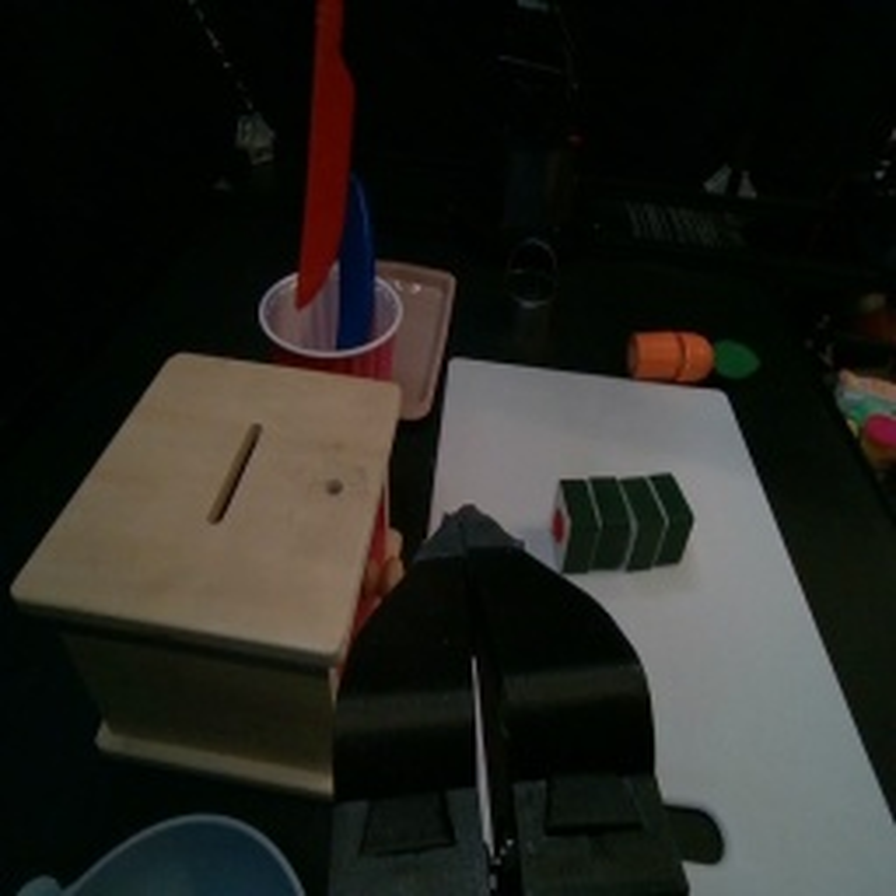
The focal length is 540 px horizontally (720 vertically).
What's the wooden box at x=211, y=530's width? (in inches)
approx. 6.1 inches
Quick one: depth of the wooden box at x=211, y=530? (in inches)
approx. 10.4 inches
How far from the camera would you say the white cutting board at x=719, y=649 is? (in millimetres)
approx. 367 millimetres
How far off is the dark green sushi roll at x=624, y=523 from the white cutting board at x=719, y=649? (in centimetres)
approx. 9.2 centimetres
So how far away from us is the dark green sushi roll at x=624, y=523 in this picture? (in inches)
approx. 14.5 inches
